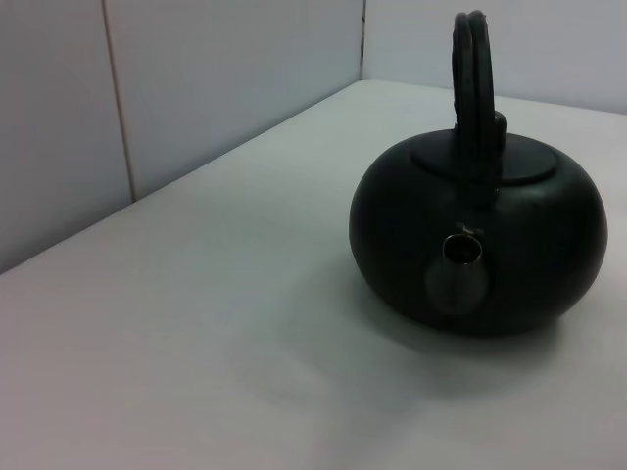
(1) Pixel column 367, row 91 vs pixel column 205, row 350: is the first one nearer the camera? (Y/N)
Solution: N.
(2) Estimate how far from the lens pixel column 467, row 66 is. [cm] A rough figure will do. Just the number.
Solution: 27
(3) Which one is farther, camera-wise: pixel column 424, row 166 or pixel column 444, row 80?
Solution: pixel column 444, row 80
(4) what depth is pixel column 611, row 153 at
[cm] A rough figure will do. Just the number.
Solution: 54
